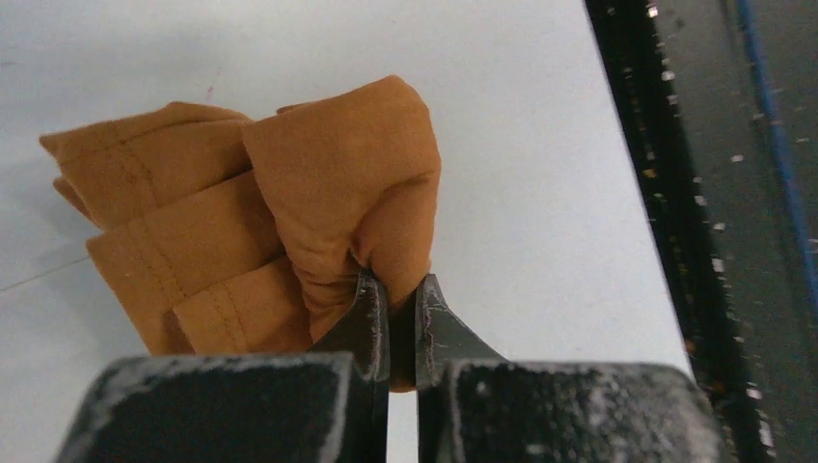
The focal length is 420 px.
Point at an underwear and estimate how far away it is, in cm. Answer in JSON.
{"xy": [329, 174], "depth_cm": 11.3}
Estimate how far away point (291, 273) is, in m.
0.123
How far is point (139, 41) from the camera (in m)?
0.145
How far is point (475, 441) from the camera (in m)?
0.031
